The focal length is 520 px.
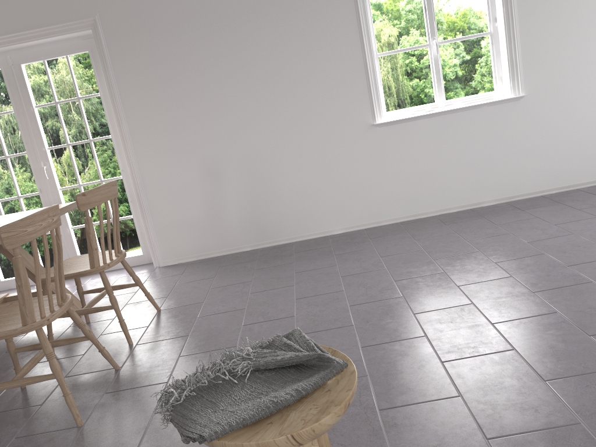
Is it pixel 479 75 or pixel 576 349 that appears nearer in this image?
pixel 576 349

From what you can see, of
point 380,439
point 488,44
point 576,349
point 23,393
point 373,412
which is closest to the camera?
point 380,439

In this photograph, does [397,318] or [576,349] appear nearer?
[576,349]

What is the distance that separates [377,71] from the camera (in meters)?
4.32

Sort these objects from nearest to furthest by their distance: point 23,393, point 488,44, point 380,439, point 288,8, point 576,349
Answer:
point 380,439 < point 576,349 < point 23,393 < point 288,8 < point 488,44

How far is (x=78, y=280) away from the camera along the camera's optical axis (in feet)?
10.9

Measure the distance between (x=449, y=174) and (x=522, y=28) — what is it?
1.26 m

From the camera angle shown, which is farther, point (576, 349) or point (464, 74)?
point (464, 74)

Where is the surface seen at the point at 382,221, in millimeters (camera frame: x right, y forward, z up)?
(720, 4422, 17)

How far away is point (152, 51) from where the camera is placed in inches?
161

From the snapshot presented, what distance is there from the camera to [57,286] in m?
2.34

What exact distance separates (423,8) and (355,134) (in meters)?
1.17

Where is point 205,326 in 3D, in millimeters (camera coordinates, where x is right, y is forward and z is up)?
(-537, 2984, -594)

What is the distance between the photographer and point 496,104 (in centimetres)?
421

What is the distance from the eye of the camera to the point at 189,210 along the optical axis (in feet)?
14.4

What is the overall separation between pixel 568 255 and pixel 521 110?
1690mm

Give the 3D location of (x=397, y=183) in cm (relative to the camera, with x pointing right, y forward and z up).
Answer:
(84, 436, 34)

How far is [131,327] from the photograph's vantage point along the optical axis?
10.5ft

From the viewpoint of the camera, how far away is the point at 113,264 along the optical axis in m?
3.00

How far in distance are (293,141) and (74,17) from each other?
197 centimetres

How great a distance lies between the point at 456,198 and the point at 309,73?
1617 mm

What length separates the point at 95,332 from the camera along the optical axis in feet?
10.6

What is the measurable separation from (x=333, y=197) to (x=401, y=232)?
658mm
